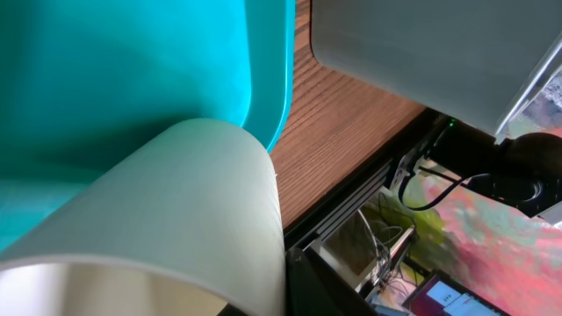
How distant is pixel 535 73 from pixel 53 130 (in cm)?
16.1

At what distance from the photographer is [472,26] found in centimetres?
9.9

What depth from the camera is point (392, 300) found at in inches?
53.15

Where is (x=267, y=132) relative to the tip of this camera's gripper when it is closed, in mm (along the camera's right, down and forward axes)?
(-7, -48, 60)

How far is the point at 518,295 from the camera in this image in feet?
3.757

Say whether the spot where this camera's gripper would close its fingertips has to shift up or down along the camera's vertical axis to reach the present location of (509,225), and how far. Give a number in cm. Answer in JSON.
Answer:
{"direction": "down", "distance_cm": 21.4}

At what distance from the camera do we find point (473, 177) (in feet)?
1.102

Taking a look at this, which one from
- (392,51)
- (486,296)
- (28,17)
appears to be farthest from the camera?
(486,296)

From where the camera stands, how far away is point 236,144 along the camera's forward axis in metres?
0.113

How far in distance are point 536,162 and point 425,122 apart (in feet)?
0.392

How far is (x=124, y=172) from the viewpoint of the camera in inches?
3.15

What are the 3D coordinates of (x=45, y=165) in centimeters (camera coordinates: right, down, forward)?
(-8.3, 0.2, 9.9)

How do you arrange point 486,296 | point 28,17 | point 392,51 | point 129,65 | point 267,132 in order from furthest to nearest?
point 486,296, point 267,132, point 392,51, point 129,65, point 28,17

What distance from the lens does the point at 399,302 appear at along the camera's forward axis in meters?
1.332

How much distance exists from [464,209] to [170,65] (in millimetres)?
1347

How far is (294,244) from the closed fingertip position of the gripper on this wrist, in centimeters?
18.5

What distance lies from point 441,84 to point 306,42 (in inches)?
2.90

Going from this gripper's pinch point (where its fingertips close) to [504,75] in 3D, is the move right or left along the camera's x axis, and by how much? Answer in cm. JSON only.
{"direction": "right", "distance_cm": 8.0}

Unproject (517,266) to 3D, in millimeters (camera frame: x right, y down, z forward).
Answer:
(914, 417, 1094)

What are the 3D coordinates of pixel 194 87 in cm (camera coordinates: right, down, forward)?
(-3.8, -3.1, 12.2)

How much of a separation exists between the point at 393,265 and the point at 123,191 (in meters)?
1.499

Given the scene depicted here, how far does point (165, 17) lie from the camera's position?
99 mm

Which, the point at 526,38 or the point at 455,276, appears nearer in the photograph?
the point at 526,38

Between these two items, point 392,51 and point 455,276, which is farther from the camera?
point 455,276

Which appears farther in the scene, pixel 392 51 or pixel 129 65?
pixel 392 51

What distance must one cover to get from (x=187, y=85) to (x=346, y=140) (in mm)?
176

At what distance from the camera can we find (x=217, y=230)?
6.7cm
